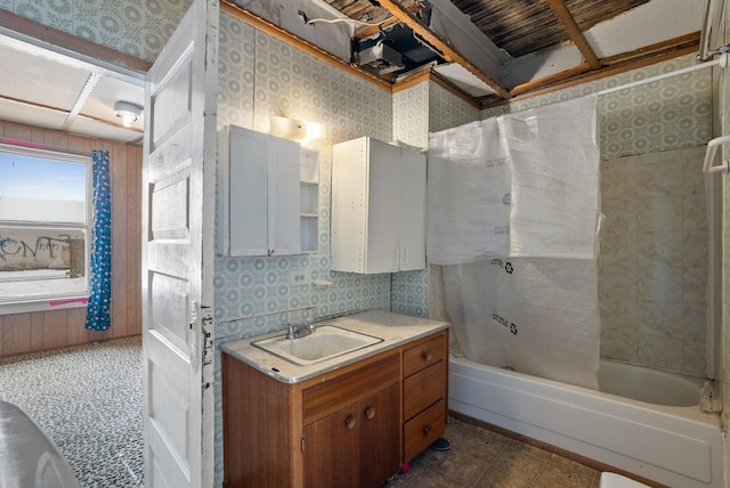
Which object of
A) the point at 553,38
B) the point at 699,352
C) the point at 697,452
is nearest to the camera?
the point at 697,452

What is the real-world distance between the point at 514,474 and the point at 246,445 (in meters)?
1.42

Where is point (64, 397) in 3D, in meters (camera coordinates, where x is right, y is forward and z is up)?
(-2.33, 2.54, -1.19)

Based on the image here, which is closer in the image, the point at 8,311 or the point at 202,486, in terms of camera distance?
the point at 202,486

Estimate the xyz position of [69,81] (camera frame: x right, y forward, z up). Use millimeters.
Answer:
(-2329, 2576, 1279)

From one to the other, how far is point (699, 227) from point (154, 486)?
3279 millimetres

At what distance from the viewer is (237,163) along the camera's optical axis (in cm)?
158

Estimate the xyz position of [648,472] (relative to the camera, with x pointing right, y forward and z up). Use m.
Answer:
(1.43, 1.65, -1.15)

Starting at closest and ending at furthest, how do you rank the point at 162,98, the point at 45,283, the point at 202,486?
the point at 202,486 < the point at 162,98 < the point at 45,283

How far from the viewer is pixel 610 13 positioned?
213 centimetres

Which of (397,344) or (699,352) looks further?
(699,352)

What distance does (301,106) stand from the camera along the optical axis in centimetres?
200

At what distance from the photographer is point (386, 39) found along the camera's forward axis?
225 centimetres

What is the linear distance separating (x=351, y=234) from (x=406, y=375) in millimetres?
880

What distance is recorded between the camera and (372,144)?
6.57ft

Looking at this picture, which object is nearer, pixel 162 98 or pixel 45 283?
pixel 162 98

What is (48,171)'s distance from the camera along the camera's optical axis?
3.76 meters

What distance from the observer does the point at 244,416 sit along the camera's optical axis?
1483 millimetres

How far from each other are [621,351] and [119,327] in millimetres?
5210

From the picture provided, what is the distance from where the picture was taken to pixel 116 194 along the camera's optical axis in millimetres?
4082

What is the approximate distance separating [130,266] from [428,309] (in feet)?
12.7

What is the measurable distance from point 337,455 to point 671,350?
228cm

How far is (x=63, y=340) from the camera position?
3.75 metres
